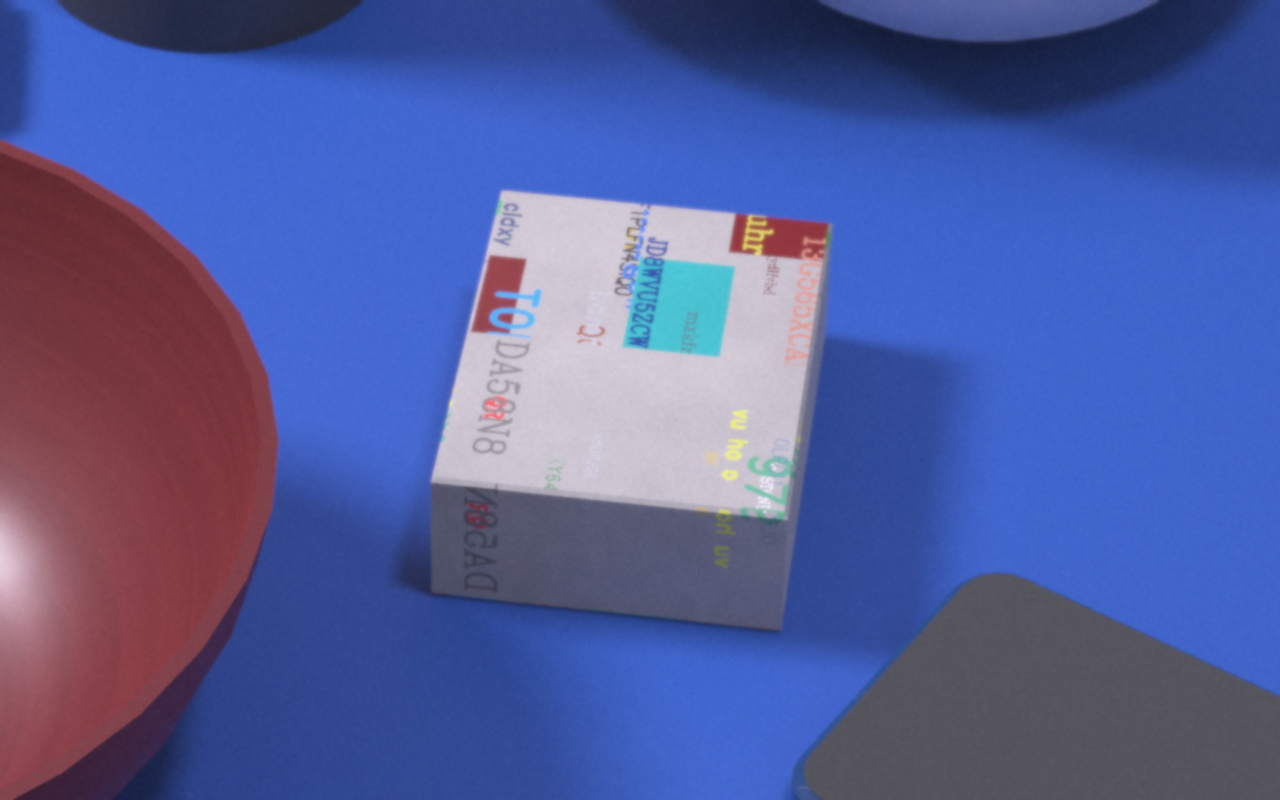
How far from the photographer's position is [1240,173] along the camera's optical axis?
35.95 inches

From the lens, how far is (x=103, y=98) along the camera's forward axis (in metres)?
0.923

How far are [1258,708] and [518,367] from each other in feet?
0.488

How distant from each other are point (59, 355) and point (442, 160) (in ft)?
0.419

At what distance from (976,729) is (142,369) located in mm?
162

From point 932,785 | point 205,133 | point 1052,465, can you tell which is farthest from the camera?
point 205,133

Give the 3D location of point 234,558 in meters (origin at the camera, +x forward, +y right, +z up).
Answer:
(0.748, -0.068, -0.027)

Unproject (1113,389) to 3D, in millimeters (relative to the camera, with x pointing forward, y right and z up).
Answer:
(861, 92, 2)

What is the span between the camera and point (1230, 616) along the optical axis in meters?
0.814

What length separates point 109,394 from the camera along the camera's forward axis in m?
0.801

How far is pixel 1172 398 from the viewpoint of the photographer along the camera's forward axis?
86.0cm

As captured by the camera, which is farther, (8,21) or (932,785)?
(8,21)

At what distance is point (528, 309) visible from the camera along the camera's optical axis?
83.0 cm

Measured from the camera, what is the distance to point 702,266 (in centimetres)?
84.1

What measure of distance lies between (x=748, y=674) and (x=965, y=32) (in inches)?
6.99

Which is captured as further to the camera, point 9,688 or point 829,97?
point 829,97

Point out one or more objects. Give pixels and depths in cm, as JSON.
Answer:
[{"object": "box", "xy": [633, 411], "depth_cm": 80.9}]

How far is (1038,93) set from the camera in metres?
0.932
